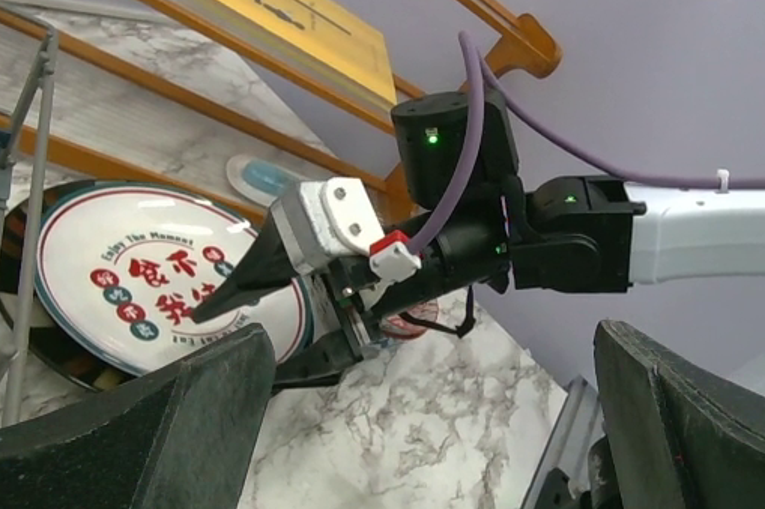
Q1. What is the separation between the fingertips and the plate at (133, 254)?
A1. 376 mm

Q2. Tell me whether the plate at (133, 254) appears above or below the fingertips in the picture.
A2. above

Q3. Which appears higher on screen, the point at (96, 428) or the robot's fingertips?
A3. the robot's fingertips

